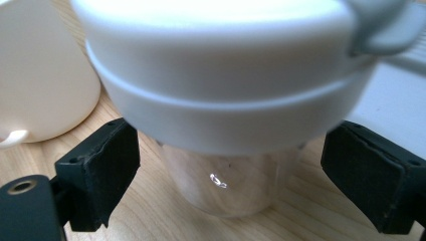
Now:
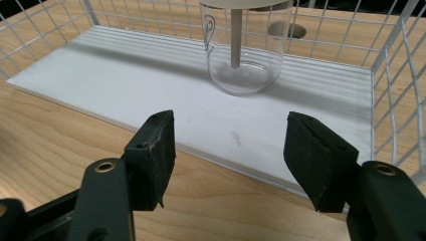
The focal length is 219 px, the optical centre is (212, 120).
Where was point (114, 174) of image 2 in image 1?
on the gripper
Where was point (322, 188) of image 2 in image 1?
on the gripper
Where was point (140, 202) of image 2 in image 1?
on the gripper
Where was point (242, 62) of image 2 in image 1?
out of view
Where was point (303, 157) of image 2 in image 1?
on the gripper
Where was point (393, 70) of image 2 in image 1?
out of view
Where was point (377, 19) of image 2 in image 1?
out of view
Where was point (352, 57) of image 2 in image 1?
out of view
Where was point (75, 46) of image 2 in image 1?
out of view
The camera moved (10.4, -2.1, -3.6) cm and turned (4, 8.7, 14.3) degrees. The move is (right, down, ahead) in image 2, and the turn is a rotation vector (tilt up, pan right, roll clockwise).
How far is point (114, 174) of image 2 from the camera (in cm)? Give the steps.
Match in image 1: it moves with the camera, so can't triangulate
Depth ≈ 6.3 cm
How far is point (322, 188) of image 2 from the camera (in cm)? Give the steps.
Match in image 1: it moves with the camera, so can't triangulate
Depth ≈ 7.6 cm
